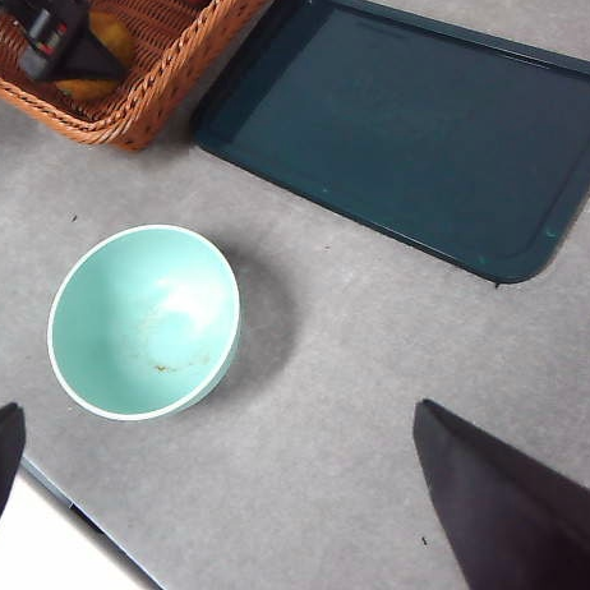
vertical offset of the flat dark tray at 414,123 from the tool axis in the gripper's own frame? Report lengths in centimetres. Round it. 3 cm up.
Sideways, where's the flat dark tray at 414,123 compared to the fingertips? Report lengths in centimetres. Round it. 13 cm right.
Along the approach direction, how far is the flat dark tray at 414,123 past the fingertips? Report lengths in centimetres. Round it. About 30 cm.
